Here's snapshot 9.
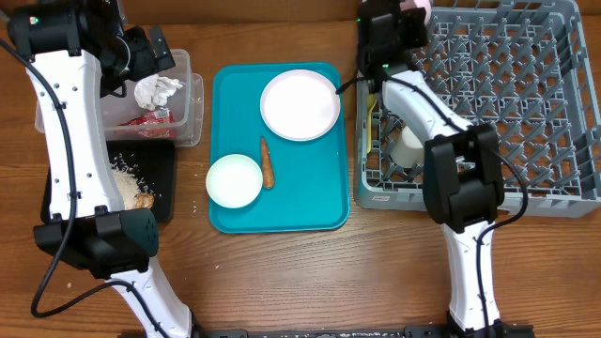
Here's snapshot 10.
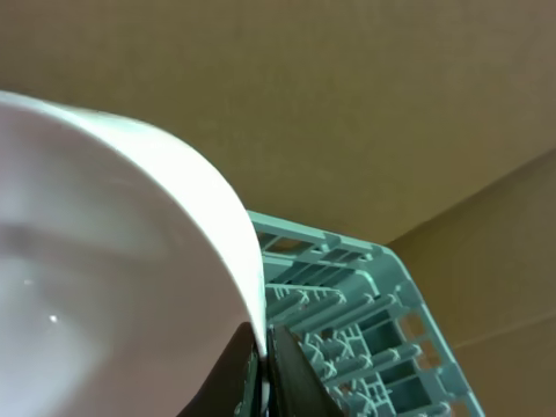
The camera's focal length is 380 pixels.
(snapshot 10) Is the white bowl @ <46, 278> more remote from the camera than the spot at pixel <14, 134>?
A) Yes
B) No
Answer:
A
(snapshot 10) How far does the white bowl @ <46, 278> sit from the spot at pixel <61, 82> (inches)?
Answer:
4 in.
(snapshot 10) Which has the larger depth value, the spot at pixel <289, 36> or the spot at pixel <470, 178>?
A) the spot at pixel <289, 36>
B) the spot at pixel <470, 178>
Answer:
B
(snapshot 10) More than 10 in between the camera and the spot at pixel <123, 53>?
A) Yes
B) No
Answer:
B
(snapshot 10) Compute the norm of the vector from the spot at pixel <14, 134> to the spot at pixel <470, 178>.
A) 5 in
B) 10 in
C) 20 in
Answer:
C
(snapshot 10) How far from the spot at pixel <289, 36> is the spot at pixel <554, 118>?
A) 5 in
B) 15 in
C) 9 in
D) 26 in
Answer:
B
